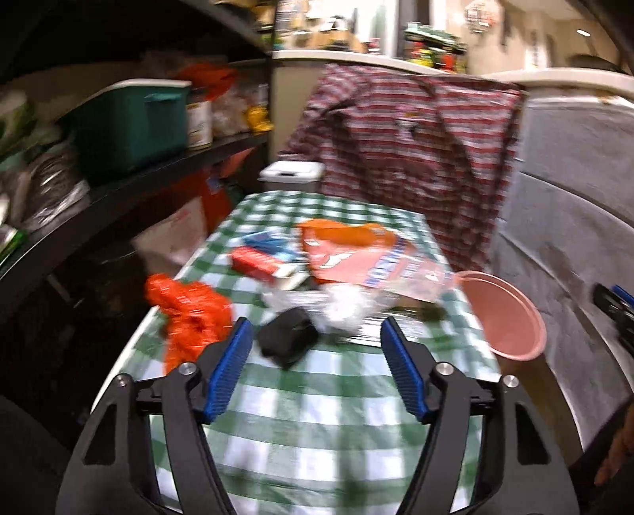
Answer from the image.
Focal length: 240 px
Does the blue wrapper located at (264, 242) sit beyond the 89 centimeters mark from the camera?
No
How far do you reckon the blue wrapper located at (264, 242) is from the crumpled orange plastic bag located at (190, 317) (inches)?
roughly 8.2 inches
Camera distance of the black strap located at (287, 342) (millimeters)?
About 225 millimeters from the camera.
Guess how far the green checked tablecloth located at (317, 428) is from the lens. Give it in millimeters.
It's about 182 millimeters away.
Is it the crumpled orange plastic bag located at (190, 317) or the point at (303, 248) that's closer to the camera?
Looks like the crumpled orange plastic bag located at (190, 317).
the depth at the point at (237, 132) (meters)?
It's about 0.803 meters away.
